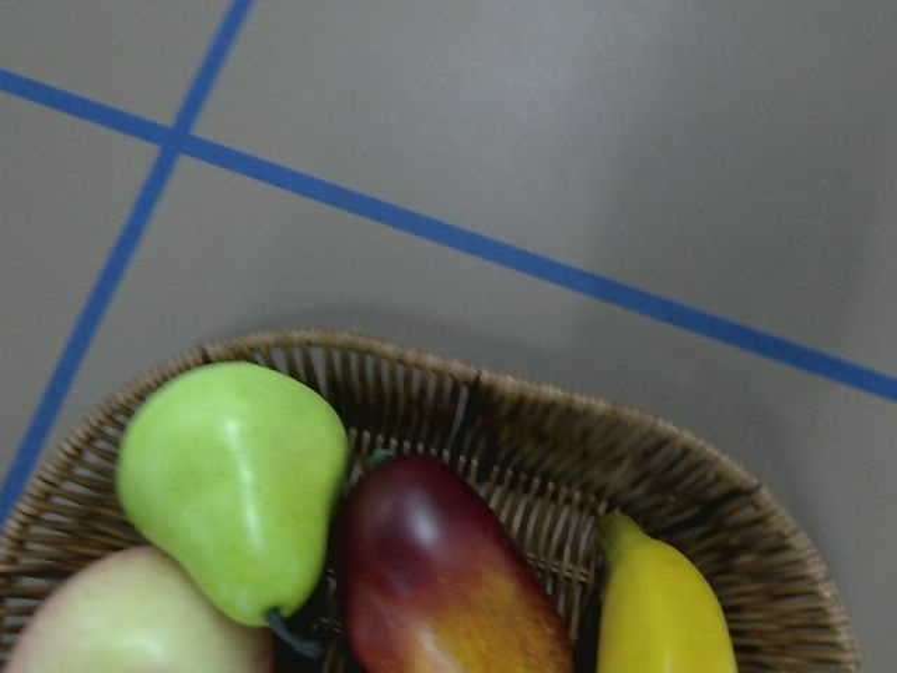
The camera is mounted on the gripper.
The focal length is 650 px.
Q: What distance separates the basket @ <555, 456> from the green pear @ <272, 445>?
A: Straight-line distance, the basket @ <555, 456> to the green pear @ <272, 445>: 10.9 cm.
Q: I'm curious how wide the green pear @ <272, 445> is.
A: The real width of the green pear @ <272, 445> is roughly 8.0 cm.
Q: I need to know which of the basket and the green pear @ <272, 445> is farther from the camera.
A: Looking at the basket and the green pear @ <272, 445>, the one further back is the basket.
